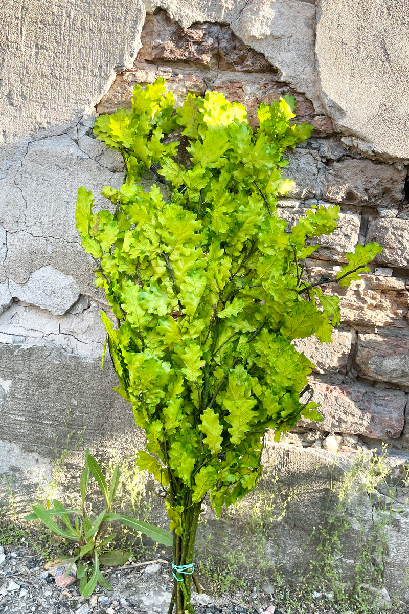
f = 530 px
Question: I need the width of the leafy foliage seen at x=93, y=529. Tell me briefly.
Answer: Best guess: 0.212 metres.

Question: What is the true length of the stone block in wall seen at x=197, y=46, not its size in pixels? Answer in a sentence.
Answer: It measures roughly 0.193 metres.

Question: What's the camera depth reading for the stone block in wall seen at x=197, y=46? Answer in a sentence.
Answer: That's 0.780 metres.

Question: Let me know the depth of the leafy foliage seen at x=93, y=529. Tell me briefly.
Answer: Approximately 0.768 metres.

